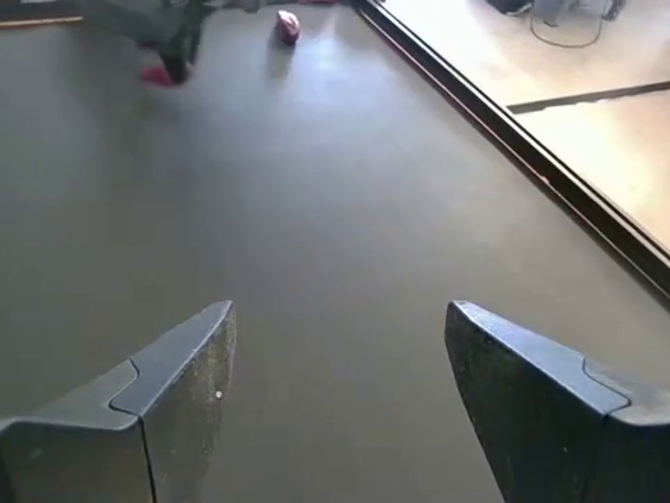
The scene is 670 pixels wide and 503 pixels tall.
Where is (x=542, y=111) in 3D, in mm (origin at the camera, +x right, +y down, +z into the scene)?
(991, -673, 2218)

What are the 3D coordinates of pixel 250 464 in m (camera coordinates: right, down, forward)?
(-0.047, 0.119, 0.250)

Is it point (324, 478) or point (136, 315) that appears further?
point (136, 315)

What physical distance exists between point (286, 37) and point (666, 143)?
234.2 centimetres

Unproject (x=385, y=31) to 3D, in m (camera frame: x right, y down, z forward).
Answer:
(0.067, -0.292, 0.603)

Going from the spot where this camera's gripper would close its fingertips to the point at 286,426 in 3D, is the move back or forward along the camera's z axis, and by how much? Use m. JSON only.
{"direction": "forward", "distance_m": 0.156}

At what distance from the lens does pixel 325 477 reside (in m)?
0.253

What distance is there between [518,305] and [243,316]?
8.18 inches

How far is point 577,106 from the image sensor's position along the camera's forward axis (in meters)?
2.301

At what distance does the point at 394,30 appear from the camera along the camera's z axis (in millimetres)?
590

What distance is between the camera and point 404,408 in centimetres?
28.6

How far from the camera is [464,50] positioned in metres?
2.484

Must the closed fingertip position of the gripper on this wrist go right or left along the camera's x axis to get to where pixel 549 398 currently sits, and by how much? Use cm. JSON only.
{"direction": "right", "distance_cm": 2.9}

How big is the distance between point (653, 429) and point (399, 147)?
1.373 ft

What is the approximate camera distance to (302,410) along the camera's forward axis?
27.4 centimetres

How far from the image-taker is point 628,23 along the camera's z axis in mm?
3130

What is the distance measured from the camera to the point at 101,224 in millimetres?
331

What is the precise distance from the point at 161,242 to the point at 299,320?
0.120 m

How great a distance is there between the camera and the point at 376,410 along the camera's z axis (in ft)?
0.926

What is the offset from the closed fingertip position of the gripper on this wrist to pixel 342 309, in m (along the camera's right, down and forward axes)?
(0.001, 0.023, 0.214)

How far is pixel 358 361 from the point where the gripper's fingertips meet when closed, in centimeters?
19.8

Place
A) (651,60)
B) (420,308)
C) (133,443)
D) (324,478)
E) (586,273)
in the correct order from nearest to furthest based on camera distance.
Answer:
(133,443) < (324,478) < (420,308) < (586,273) < (651,60)

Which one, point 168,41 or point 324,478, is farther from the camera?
point 168,41

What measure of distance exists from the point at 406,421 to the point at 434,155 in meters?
0.269

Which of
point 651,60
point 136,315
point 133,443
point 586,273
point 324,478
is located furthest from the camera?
point 651,60

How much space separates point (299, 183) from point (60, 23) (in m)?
0.368

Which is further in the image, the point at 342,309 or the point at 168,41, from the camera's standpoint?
the point at 168,41
